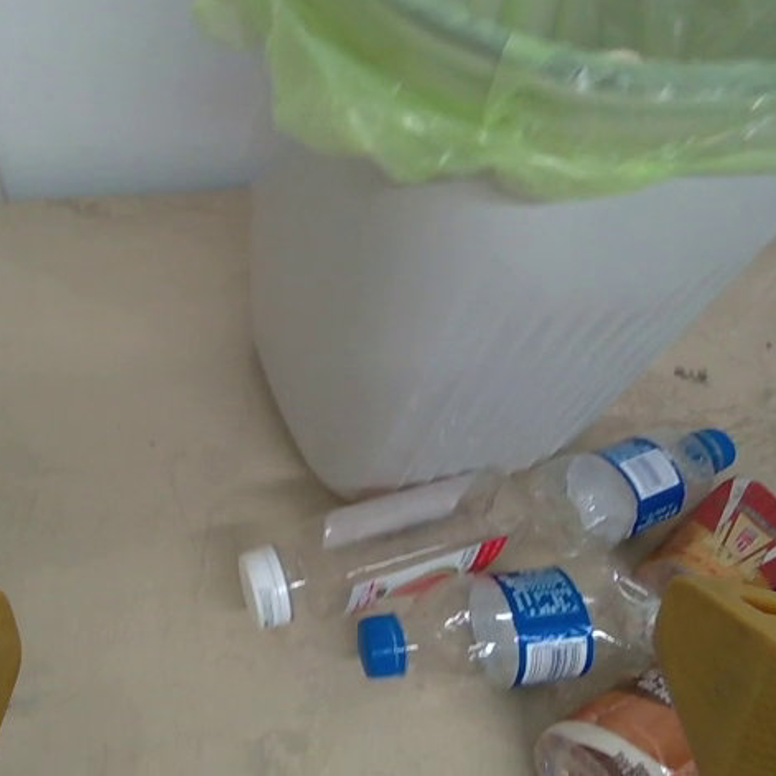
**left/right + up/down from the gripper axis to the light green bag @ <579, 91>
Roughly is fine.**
6 cm to the right / 7 cm up

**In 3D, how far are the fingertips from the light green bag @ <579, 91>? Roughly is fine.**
roughly 14 cm

